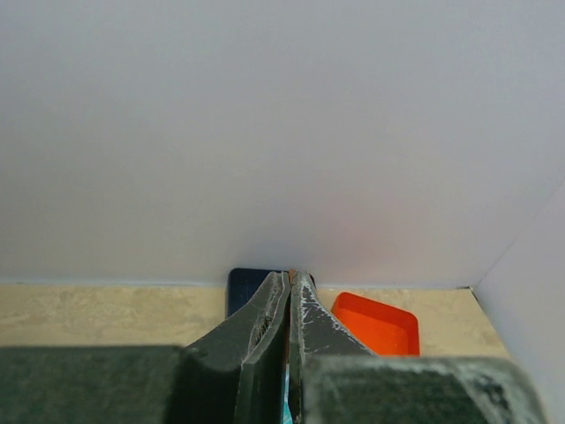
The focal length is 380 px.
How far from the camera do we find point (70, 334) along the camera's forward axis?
0.68 meters

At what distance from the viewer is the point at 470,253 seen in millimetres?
903

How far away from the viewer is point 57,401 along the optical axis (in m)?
0.03

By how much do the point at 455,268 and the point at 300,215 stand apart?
1.545 feet

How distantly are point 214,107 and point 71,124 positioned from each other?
20.5 centimetres

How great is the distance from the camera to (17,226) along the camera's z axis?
0.67 m

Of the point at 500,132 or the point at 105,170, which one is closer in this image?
the point at 105,170

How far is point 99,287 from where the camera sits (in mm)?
766

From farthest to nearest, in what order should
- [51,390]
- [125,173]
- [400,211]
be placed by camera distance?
[400,211], [125,173], [51,390]

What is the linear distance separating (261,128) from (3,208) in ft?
1.44

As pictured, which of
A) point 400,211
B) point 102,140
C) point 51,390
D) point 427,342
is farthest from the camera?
point 427,342

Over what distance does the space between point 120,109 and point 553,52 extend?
68.1 cm

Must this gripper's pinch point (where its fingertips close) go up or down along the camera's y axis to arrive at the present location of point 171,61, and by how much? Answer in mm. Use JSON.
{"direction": "up", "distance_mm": 229}

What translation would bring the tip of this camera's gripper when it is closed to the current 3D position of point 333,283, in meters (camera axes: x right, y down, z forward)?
(0.118, 0.143, 0.749)

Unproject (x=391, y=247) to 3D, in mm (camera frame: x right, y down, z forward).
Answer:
(248, 81, 844)

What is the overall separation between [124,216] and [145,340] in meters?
0.23

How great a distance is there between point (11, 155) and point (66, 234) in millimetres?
165

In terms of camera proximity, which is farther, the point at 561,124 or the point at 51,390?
the point at 561,124

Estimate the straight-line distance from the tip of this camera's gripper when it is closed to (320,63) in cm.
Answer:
47.0

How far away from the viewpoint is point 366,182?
708 mm

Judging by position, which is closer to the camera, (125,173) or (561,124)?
(125,173)

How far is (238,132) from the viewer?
60.6 centimetres

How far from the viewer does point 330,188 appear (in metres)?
0.71

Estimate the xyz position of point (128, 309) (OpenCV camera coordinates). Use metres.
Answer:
(-0.292, 0.186, 0.742)

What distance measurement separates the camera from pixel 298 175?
0.68 meters

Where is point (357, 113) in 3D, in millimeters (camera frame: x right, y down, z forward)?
(122, -160, 610)

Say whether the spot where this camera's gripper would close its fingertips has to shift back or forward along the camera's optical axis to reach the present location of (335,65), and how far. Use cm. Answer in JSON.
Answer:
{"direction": "forward", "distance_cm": 40.6}
